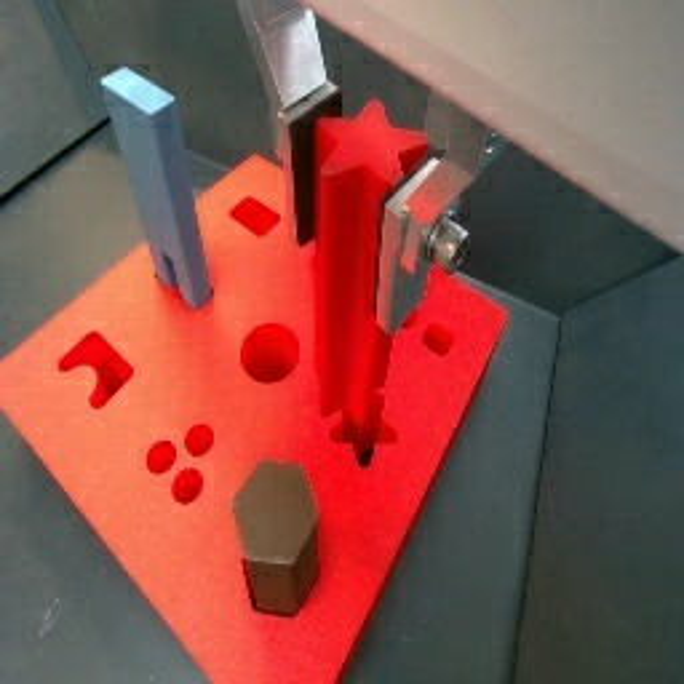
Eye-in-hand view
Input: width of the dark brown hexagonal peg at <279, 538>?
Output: Roughly 0.027 m.
